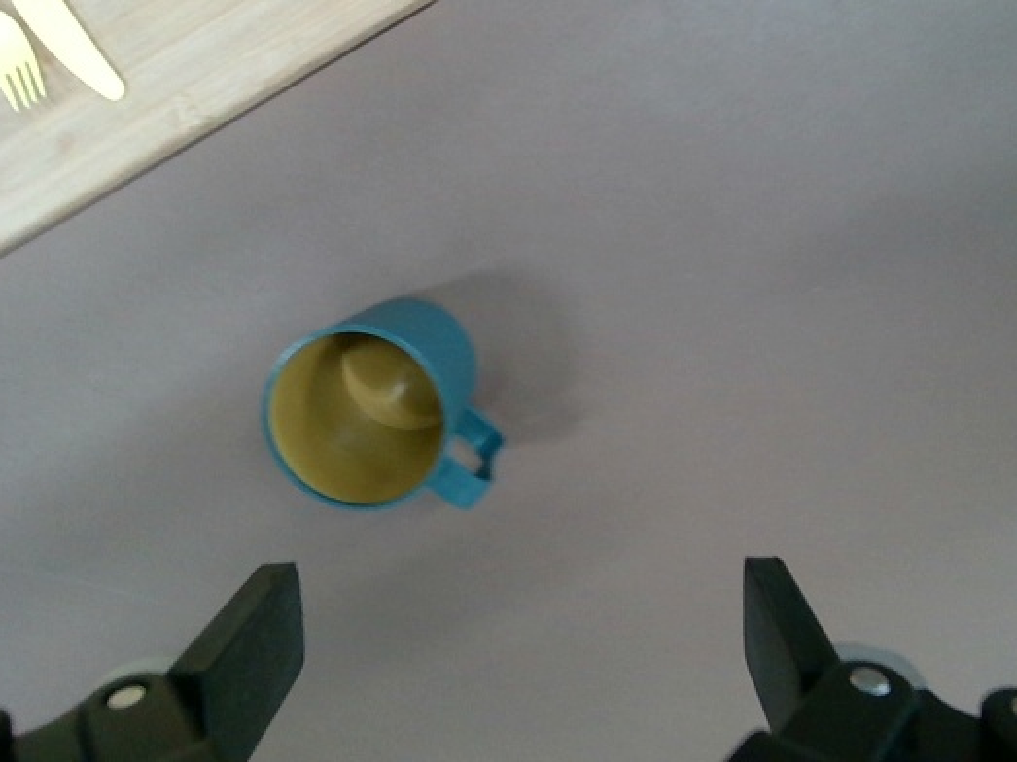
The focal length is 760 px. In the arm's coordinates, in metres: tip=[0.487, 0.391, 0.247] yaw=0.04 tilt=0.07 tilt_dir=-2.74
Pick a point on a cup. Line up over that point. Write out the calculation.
Cup: at (376, 413)
Spot straight below the gripper: (579, 344)
Offset right in the picture ~ -0.112 m
Offset up in the picture ~ -0.037 m
Picture right, in the arm's axes = (cos(yaw), sin(yaw)) = (cos(0.04), sin(0.04)) = (0.999, 0.040)
Picture up, in the arm's axes = (-sin(yaw), cos(yaw)) = (-0.040, 0.999)
Move = offset right * picture right + offset up * picture up = -0.112 * (0.999, 0.040) + (-0.037) * (-0.040, 0.999) = (-0.110, -0.041) m
Goal = tip + move = (0.487, 0.391) + (-0.110, -0.041) = (0.377, 0.350) m
Distance to move = sqrt((-0.110)**2 + (-0.041)**2) = 0.117 m
Already lined up (within 0.02 m)? 0.117 >= 0.02, so no
